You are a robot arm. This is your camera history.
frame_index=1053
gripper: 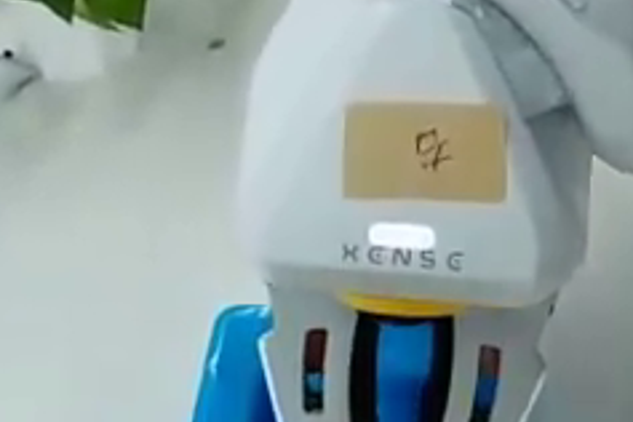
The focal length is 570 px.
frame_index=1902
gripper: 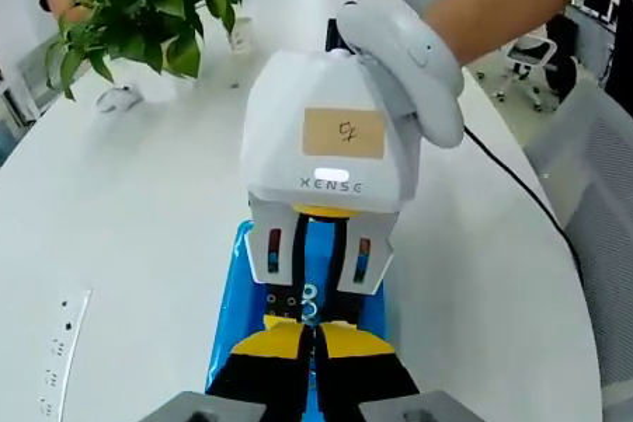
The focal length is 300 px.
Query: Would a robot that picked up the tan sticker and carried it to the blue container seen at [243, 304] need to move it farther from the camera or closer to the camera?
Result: farther
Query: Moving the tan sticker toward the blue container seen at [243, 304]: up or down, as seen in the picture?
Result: down
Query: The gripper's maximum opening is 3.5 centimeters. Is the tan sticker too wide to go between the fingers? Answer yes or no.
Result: no
